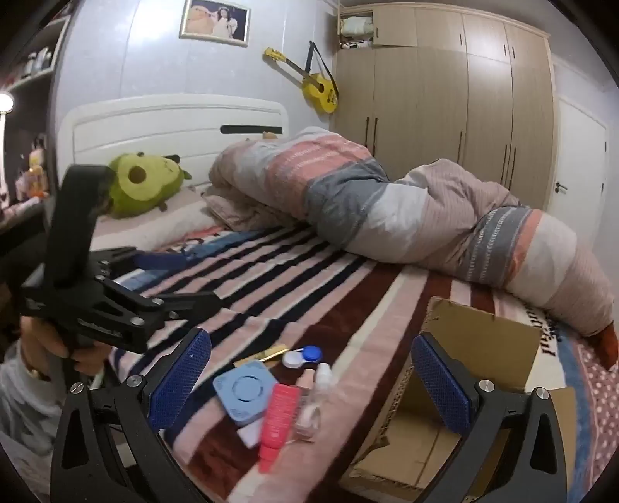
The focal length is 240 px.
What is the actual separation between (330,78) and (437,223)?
6.610 ft

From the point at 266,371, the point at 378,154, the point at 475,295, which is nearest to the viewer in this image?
the point at 266,371

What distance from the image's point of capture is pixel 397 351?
0.366 meters

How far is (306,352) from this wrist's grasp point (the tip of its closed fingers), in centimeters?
25.2

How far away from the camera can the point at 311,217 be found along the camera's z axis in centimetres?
65.2

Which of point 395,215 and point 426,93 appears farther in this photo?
point 426,93

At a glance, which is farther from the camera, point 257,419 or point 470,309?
point 257,419

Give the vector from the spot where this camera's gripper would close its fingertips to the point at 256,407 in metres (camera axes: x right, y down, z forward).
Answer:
(-0.066, 0.143, 0.126)

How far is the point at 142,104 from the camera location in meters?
0.708

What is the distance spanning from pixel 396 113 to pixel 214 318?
6.963 ft

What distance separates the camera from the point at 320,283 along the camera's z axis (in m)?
0.571

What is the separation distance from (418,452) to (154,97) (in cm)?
144.1

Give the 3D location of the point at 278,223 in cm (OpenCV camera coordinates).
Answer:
(-10.9, -14.8, 86.3)

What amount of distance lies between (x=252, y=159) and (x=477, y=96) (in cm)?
191.2

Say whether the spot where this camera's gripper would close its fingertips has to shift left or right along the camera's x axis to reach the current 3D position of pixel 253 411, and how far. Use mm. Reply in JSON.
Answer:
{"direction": "left", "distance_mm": 70}

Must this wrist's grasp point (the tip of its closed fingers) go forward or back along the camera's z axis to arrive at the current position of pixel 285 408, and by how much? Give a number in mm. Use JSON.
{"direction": "forward", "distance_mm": 104}

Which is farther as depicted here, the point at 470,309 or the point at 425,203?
the point at 425,203

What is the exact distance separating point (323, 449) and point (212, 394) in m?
0.173

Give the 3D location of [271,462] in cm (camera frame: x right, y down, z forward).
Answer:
(-4.2, 22.9, 20.1)

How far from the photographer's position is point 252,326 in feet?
1.385

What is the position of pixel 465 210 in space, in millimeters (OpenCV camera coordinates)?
(430, -146, 540)

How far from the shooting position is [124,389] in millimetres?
56

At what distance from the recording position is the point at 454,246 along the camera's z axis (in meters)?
0.566

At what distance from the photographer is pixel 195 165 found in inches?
41.34

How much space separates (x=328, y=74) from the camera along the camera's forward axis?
5.566ft

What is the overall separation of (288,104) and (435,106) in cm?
122.7

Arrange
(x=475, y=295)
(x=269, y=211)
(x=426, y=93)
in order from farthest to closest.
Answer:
(x=426, y=93), (x=269, y=211), (x=475, y=295)
